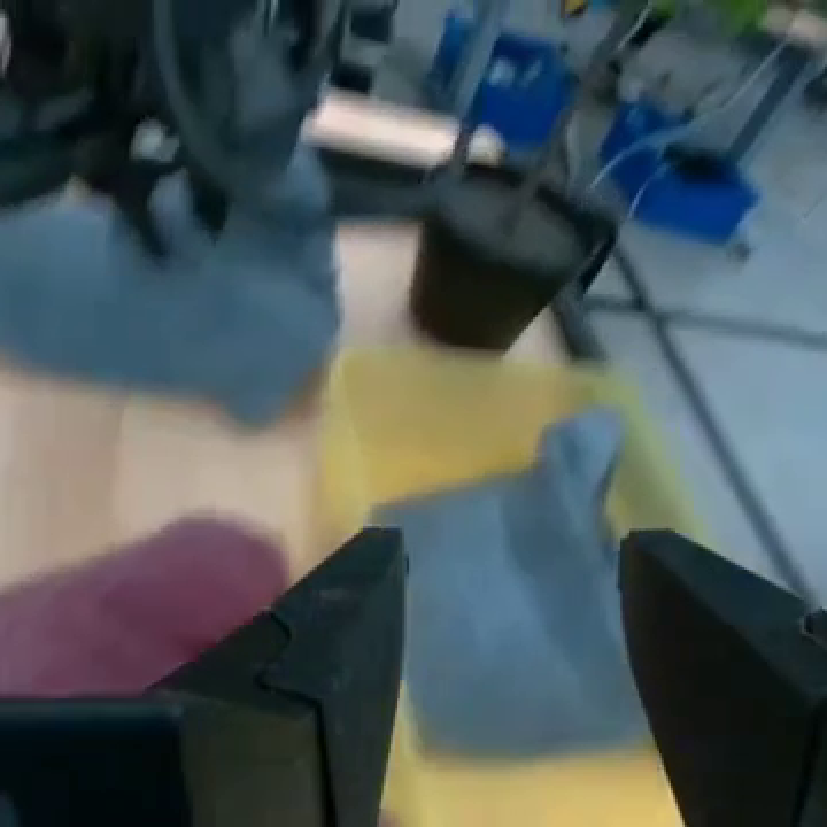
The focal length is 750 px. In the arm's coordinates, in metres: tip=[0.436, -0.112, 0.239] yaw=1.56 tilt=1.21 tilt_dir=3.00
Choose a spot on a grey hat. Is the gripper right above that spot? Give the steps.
Grey hat: pixel (504, 600)
Spot straight below the gripper: below the picture
Offset right in the picture: about 0.081 m
Offset up in the picture: about 0.126 m
Picture right, in the arm's axes = (cos(yaw), sin(yaw)) = (cos(1.56), sin(1.56)) = (0.011, 1.000)
Picture up, in the arm's axes = (-sin(yaw), cos(yaw)) = (-1.000, 0.011)
Move = offset right * picture right + offset up * picture up = 0.081 * (0.011, 1.000) + 0.126 * (-1.000, 0.011) = (-0.125, 0.082) m
New position = tip + move = (0.436, -0.112) + (-0.125, 0.082) = (0.311, -0.030) m
Length of the move = sqrt((-0.125)^2 + 0.082^2) = 0.149 m
Lined up (within 0.02 m)? 0.149 >= 0.02, so no
